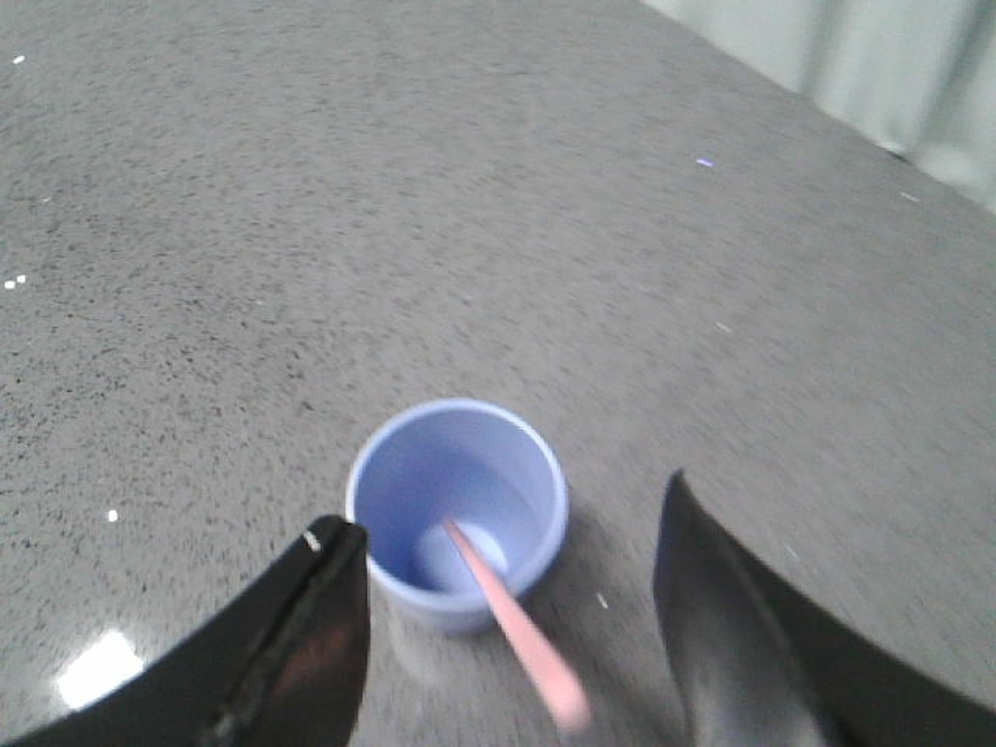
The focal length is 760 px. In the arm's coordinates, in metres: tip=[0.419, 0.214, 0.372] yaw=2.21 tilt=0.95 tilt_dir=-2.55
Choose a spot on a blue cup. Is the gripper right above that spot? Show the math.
Blue cup: pixel (464, 459)
Going straight down, the gripper lands: below the picture
Offset right in the picture ≈ -0.006 m
Offset up in the picture ≈ 0.104 m
Picture right, in the arm's axes = (cos(yaw), sin(yaw)) = (cos(2.21), sin(2.21)) = (-0.597, 0.803)
Picture up, in the arm's axes = (-sin(yaw), cos(yaw)) = (-0.803, -0.597)
Move = offset right × picture right + offset up × picture up = -0.006 × (-0.597, 0.803) + 0.104 × (-0.803, -0.597) = (-0.080, -0.067) m
Goal = tip + move = (0.419, 0.214) + (-0.080, -0.067) = (0.339, 0.147) m
Distance to move = √((-0.080)² + (-0.067)²) = 0.104 m
Lined up (within 0.02 m)? 0.104 ≥ 0.02, so no
